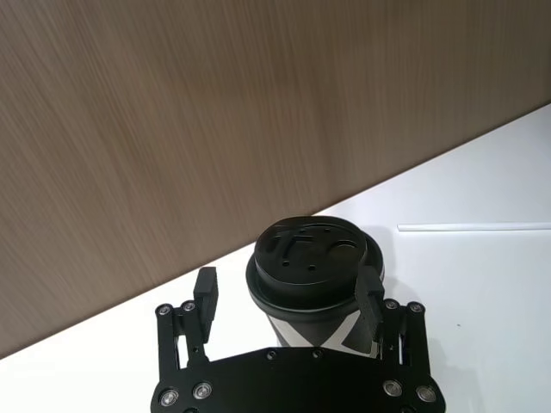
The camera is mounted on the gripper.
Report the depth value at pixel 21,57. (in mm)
264 mm.

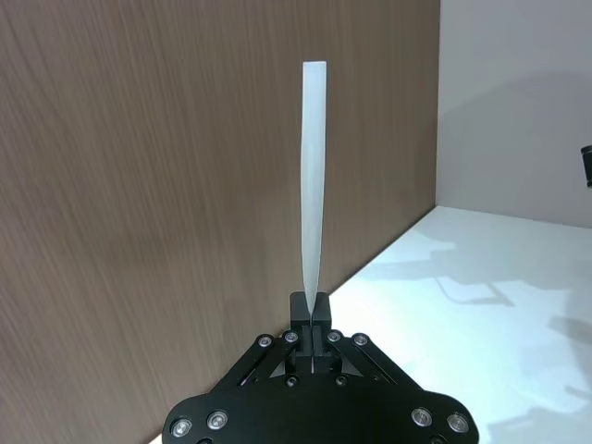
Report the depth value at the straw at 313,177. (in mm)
152 mm.

